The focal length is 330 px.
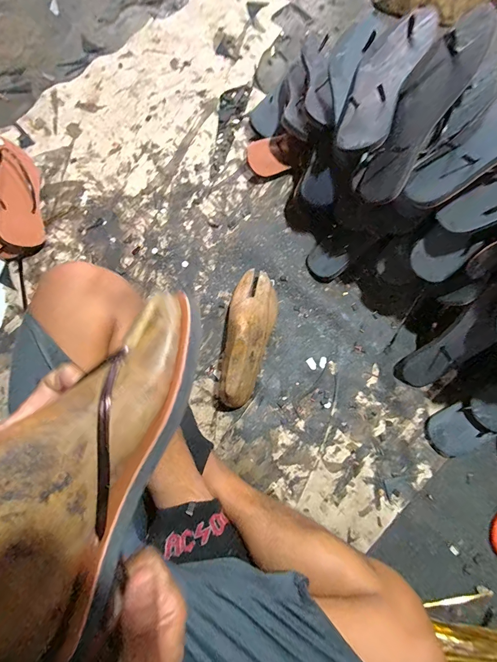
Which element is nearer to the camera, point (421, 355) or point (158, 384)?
point (158, 384)

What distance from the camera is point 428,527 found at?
20.65 inches

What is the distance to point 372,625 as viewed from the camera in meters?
0.351

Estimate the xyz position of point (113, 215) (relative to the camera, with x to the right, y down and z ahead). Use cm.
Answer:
(-27.1, -23.1, 65.9)

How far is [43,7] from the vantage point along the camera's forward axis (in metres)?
0.796

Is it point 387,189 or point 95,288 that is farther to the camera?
point 387,189

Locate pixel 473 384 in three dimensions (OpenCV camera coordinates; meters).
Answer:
(0.375, 0.089, 0.549)

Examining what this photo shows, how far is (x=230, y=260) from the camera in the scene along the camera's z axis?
0.638 m

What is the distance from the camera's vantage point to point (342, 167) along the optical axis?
1.902 ft

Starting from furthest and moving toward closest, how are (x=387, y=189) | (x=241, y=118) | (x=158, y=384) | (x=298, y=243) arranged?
(x=241, y=118)
(x=298, y=243)
(x=387, y=189)
(x=158, y=384)

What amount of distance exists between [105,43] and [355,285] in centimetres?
81.2

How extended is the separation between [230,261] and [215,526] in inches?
17.40

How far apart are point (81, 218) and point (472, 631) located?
951 millimetres

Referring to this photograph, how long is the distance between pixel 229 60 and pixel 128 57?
0.761 feet

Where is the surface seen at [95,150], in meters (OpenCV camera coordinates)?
(-0.323, -0.383, 0.697)

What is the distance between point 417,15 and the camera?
0.484m

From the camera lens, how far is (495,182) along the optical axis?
43.3 centimetres

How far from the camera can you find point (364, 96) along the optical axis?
1.620 feet

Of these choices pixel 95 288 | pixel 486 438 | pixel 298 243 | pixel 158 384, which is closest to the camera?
pixel 158 384

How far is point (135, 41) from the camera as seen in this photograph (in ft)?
2.542

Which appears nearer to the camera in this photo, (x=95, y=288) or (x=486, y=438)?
(x=95, y=288)

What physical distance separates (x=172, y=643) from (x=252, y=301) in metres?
0.443

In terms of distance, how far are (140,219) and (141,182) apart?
8.4 cm
